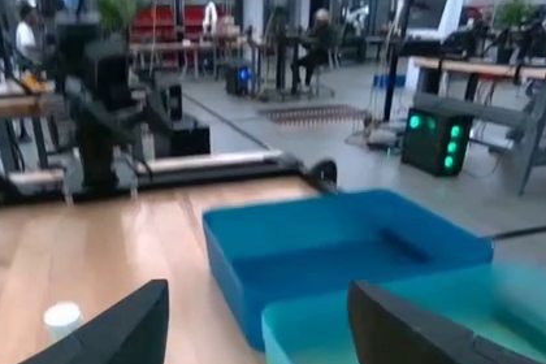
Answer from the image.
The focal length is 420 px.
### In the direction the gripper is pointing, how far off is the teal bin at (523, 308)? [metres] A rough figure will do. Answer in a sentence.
Looking down the gripper's axis, the fingertips are behind the teal bin at (523, 308) by 0.23 m.

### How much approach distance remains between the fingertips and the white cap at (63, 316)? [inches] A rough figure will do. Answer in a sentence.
Along the tool axis, the white cap at (63, 316) sits beyond the tool tip by 7 in.

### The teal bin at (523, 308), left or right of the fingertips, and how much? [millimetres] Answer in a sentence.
I need to move sideways to line up with the teal bin at (523, 308), and the move is 258 mm to the right.

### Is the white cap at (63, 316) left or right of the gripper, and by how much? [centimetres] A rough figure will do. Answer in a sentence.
To line the gripper up with the white cap at (63, 316), it needs to move 14 cm to the left.

